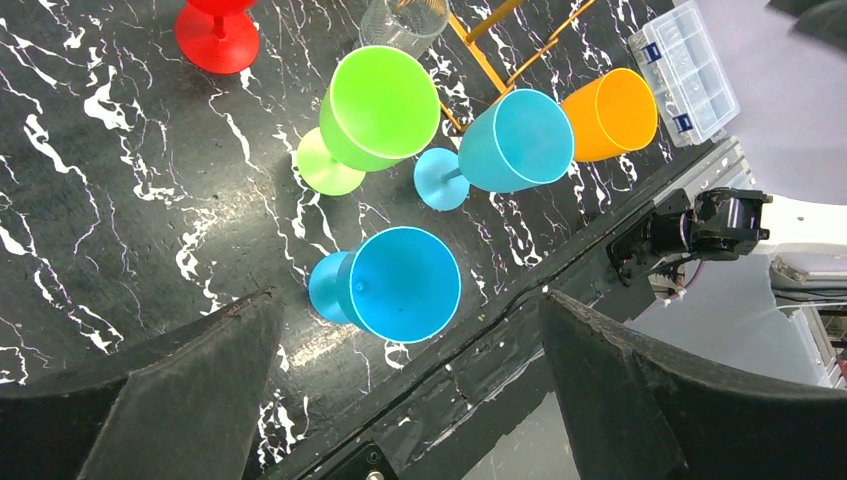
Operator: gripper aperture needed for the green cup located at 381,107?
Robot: around 7.6 centimetres
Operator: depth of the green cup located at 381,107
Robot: around 35.6 centimetres
